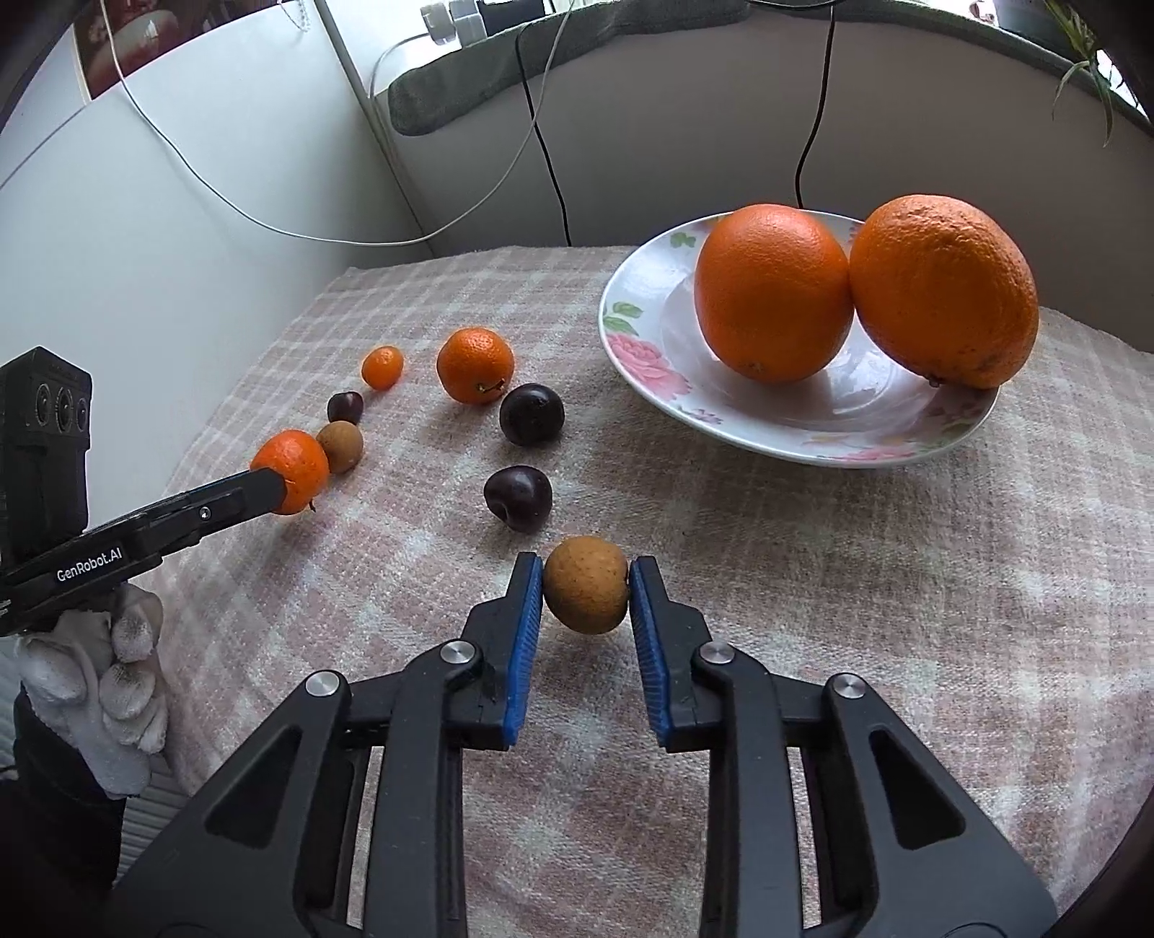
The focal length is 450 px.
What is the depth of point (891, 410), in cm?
13.7
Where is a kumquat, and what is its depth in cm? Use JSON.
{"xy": [381, 366], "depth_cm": 24.6}
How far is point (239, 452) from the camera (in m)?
0.269
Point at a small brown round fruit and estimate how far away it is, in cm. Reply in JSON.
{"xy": [586, 594], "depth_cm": 10.9}
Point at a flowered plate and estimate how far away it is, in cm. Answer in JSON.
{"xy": [635, 317], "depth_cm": 18.6}
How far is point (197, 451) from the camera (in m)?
0.302
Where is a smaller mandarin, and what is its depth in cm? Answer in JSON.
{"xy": [475, 364], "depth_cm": 19.5}
